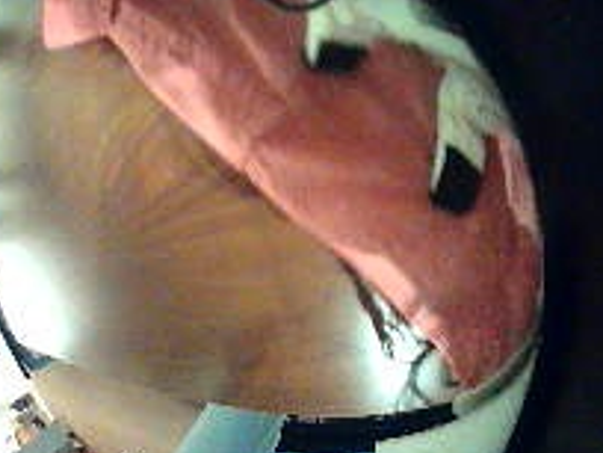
Query: Can you tell me whether the point at (54,398) or the point at (39,306) is closer to the camera? Answer in a sentence.
Result: Of the point at (54,398) and the point at (39,306), the one in front from the camera's view is the point at (39,306).
Query: the depth at the point at (122,211) in centimetres? Roughly is fine. Answer in a sentence.
Result: The photo places the point at (122,211) at a depth of 9 centimetres.
Query: Which is more close to camera, the point at (60,96) or the point at (25,282)? Answer in a sentence.
Result: Comparing the point at (60,96) and the point at (25,282), the smaller distance from the camera belongs to the point at (60,96).
Query: Can you tell how far the point at (69,173) is from the camera in centimetres? Roughly is fine. Answer in a sentence.
Result: The camera is separated from the point at (69,173) by 8 centimetres.
Query: Measure the point at (122,211) to the point at (69,173), straight line. Use centimetres. Roughly is fine. Answer in a sentence.
Result: Measured point to point, the point at (122,211) and the point at (69,173) are 5 centimetres apart.
Query: Estimate depth: the point at (223,140). Use centimetres. Roughly is fine. Answer in a sentence.
Result: The camera sees the point at (223,140) at a depth of 7 centimetres.
